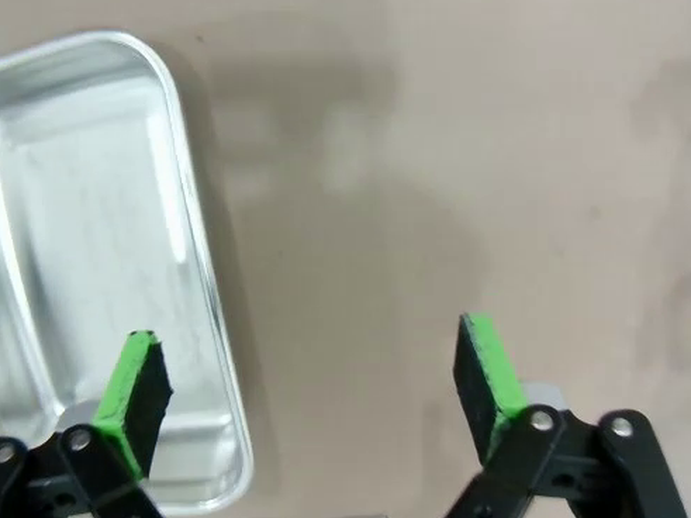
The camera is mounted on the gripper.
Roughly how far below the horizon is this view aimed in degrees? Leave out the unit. 76
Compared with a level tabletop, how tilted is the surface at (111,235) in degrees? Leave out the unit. 0
